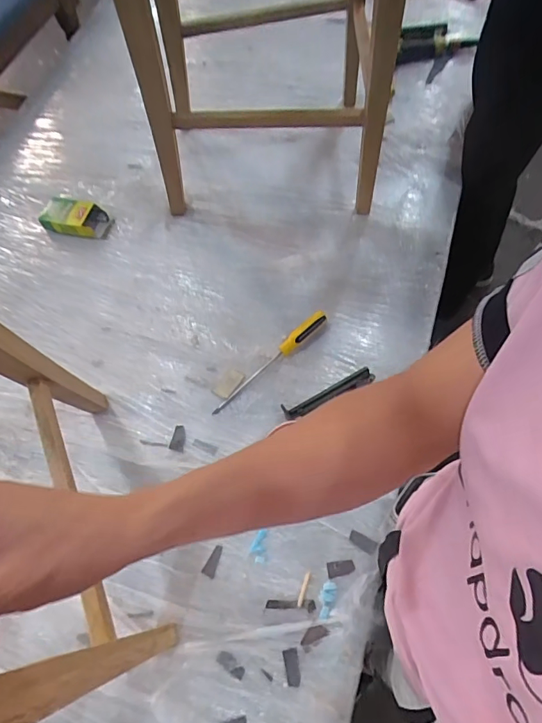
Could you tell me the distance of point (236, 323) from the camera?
0.95 meters

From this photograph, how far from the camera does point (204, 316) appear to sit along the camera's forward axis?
0.96 meters

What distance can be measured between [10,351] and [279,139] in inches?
33.45

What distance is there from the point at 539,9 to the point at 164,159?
75.6 centimetres

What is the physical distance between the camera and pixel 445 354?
352mm

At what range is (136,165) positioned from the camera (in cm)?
115.9

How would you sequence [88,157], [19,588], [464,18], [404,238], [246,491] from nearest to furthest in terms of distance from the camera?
[19,588] → [246,491] → [404,238] → [88,157] → [464,18]

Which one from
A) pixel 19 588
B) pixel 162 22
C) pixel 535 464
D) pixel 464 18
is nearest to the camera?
pixel 19 588

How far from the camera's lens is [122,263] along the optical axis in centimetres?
103.6

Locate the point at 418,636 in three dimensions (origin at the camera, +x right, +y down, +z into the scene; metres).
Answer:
(0.129, 0.240, 0.404)

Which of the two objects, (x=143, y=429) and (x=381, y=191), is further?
(x=381, y=191)

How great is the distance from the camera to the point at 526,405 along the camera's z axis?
0.26 meters

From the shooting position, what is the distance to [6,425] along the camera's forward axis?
2.903ft

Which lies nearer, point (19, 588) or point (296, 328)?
point (19, 588)

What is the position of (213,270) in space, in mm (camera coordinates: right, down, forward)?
(-125, -198, 1008)

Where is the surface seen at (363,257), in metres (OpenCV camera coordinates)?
(0.202, -0.227, 1.010)

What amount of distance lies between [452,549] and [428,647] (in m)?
0.09

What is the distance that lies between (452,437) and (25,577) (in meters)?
0.29

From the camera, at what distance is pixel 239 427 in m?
0.85

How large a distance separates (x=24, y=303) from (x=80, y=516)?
0.91 meters

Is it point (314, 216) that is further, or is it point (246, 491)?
point (314, 216)

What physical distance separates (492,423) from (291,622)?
587 mm

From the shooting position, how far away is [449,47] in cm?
133.0
